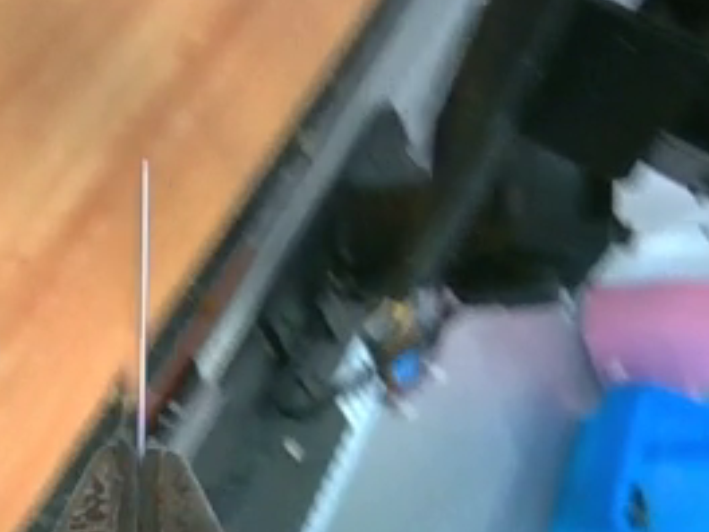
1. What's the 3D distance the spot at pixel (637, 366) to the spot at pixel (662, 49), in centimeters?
~70.2 cm
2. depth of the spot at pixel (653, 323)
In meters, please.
~0.957 m
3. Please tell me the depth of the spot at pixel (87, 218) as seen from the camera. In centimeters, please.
~47.6 cm
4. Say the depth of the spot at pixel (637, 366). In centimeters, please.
~98.3 cm
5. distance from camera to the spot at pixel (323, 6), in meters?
~0.670 m
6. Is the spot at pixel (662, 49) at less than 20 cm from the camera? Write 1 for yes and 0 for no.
0
